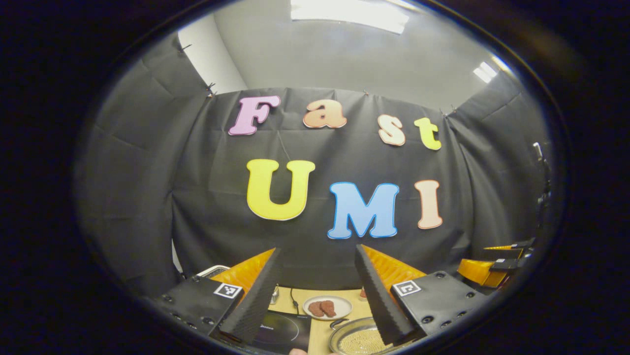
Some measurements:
Query: In this picture, how far from the camera is the spot at pixel x=236, y=278?
Result: 8.2 centimetres
Query: Please tell me the depth of the spot at pixel x=182, y=172 as seen from the camera.
Result: 71.2 centimetres
Query: Check if the spot at pixel x=298, y=197 is closer to camera than the spot at pixel x=266, y=103.
Result: yes
Query: Estimate the camera's range to the spot at pixel x=243, y=68.
Result: 173.9 centimetres
Query: Report the depth value at the spot at pixel x=427, y=197.
Result: 69.0 centimetres
Query: Give me the direct distance from the spot at pixel x=182, y=172 to the spot at pixel x=298, y=197.
Result: 74.5 centimetres
Query: Estimate, in the real 3D scene, the distance from the spot at pixel x=243, y=68 to the spot at pixel x=236, y=278.
Result: 289.8 centimetres
Query: What's the camera depth reading for the spot at pixel x=446, y=174?
Result: 72.9 centimetres
